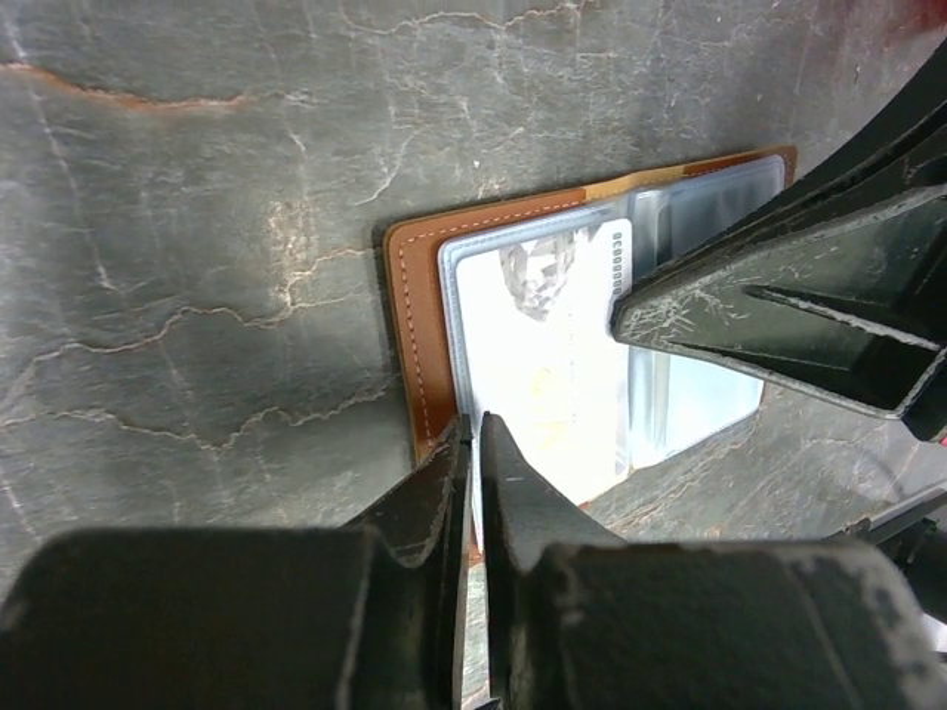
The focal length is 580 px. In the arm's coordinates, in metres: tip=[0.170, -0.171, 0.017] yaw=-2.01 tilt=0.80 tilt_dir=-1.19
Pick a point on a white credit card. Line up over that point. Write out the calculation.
White credit card: at (549, 370)
Spot straight below the gripper: (450, 418)
Error right in the picture ≈ 0.028 m
Error up in the picture ≈ 0.011 m
Picture right, in the arm's axes = (cos(yaw), sin(yaw)) = (cos(-2.01), sin(-2.01)) = (-0.425, -0.905)
Picture up, in the arm's axes = (-sin(yaw), cos(yaw)) = (0.905, -0.425)
Move = error right * picture right + error up * picture up = 0.028 * (-0.425, -0.905) + 0.011 * (0.905, -0.425) = (-0.002, -0.030) m
Target = tip + move = (0.170, -0.171) + (-0.002, -0.030) = (0.168, -0.201) m
Length of the move = sqrt((-0.002)^2 + (-0.030)^2) = 0.030 m
Already lined up (within 0.02 m)? 0.030 >= 0.02, so no
